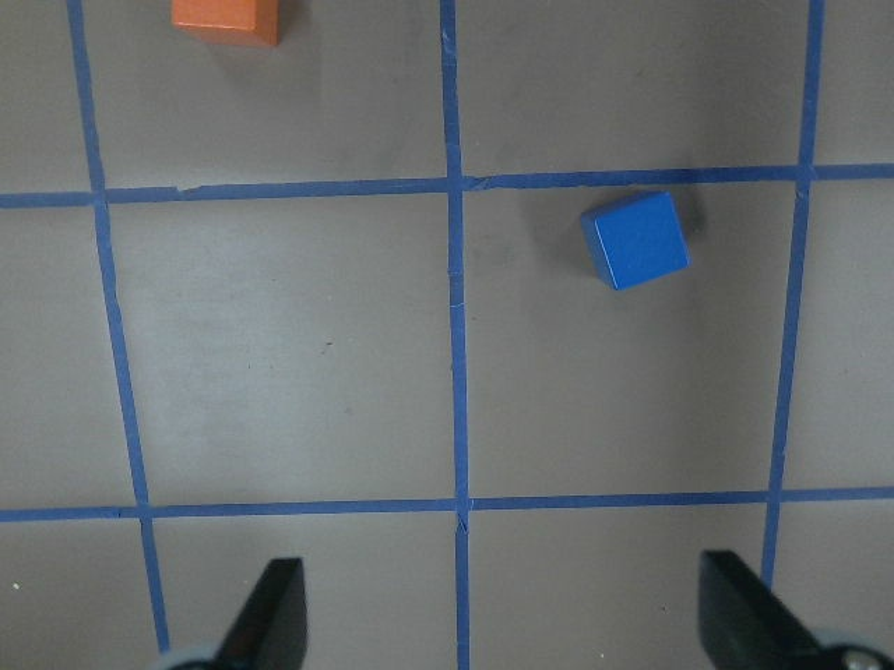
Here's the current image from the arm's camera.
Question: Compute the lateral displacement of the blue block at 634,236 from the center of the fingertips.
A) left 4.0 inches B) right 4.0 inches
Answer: B

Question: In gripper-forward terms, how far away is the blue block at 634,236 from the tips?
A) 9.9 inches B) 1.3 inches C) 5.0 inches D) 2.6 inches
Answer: A

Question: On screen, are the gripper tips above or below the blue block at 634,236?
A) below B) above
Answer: A

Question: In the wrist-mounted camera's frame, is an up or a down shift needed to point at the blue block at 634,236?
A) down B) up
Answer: B

